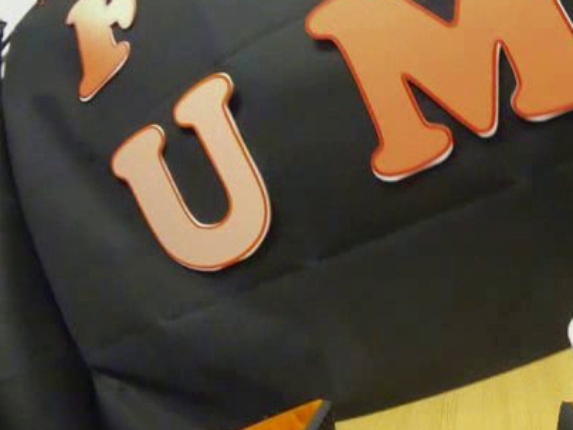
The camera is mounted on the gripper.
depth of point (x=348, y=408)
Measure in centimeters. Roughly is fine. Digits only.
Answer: 77
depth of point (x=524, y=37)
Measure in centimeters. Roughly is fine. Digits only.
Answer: 51
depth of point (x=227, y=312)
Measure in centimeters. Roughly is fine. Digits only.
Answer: 81
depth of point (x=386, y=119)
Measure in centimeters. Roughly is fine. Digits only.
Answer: 61
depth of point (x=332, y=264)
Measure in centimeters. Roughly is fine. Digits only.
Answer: 71
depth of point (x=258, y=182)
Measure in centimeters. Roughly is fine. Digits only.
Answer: 73
